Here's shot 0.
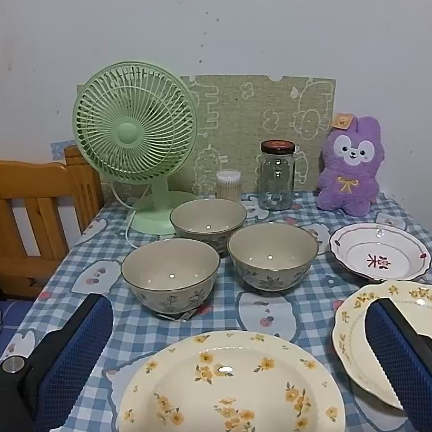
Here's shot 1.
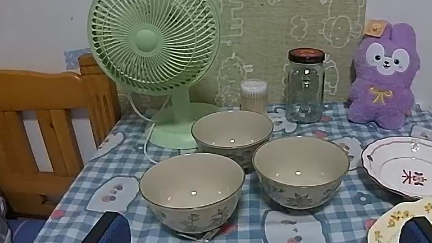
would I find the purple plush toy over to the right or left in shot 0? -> Right
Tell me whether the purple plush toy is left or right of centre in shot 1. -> Right
